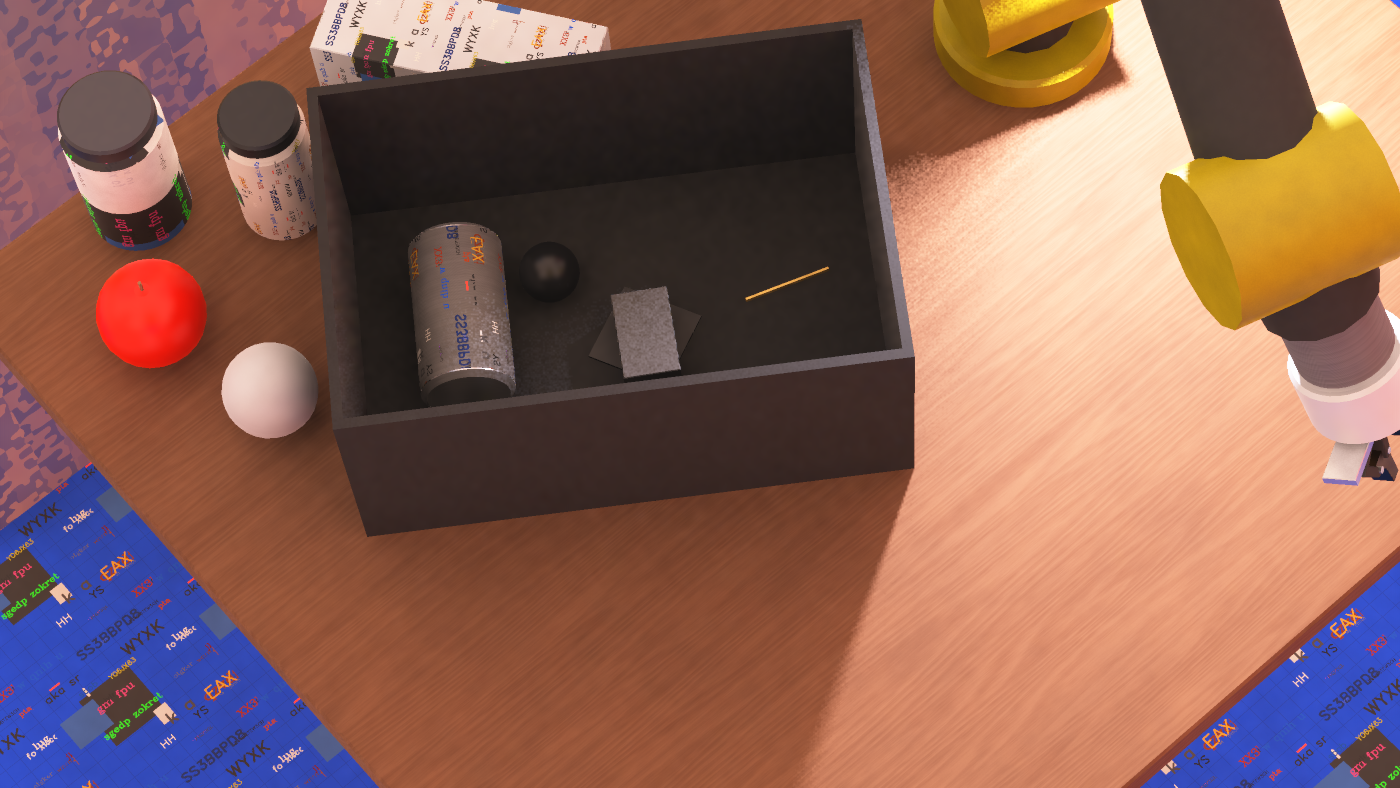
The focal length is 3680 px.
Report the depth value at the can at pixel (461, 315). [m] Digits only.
2.53
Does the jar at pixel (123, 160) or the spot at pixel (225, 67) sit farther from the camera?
spot at pixel (225, 67)
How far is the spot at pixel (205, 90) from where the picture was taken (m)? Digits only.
3.23
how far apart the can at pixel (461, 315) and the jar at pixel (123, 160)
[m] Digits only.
0.26
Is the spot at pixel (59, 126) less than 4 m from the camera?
Yes.
